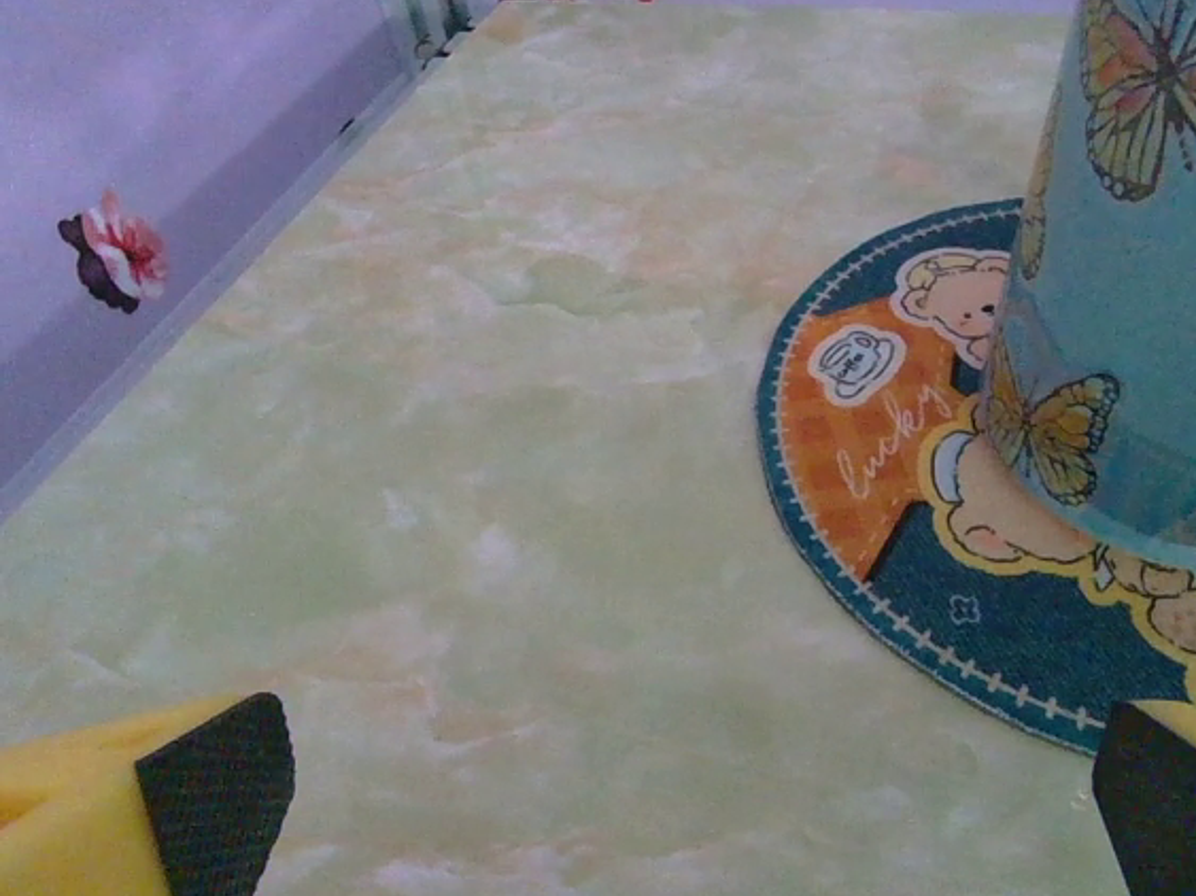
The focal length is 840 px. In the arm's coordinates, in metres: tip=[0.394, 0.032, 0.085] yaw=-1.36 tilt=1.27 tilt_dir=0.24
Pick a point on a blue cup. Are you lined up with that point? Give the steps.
Blue cup: pixel (1173, 381)
Going straight down, the gripper lands at: (716, 874)
Error right in the picture ~ 0.080 m
Error up in the picture ~ 0.060 m
Picture right, in the arm's axes = (cos(yaw), sin(yaw)) = (cos(-1.36), sin(-1.36)) = (0.209, -0.978)
Picture up, in the arm's axes = (-sin(yaw), cos(yaw)) = (0.978, 0.209)
Move = error right * picture right + error up * picture up = 0.080 * (0.209, -0.978) + 0.060 * (0.978, 0.209) = (0.075, -0.066) m
New position = tip + move = (0.394, 0.032) + (0.075, -0.066) = (0.469, -0.034) m
Distance to move = sqrt(0.075**2 + (-0.066)**2) = 0.100 m
Lined up (within 0.02 m)? 0.100 >= 0.02, so no
